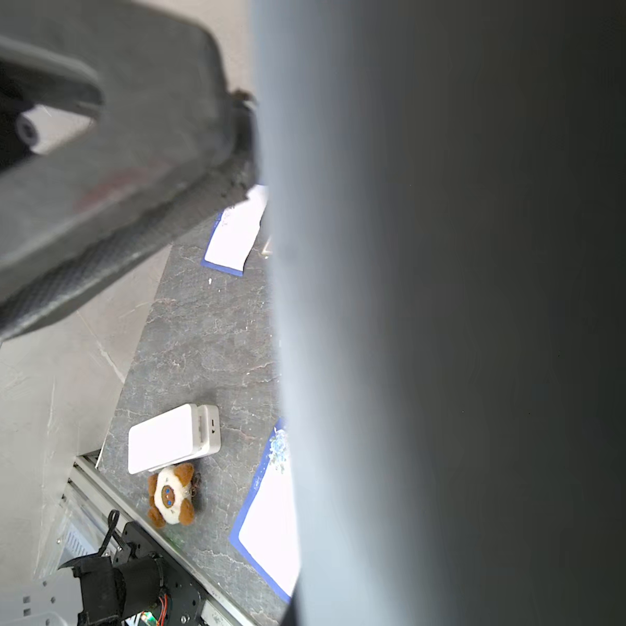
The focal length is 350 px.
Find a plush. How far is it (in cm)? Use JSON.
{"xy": [171, 509], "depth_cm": 49.8}
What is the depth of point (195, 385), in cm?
58.0
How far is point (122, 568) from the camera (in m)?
0.47
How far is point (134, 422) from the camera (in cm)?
63.2
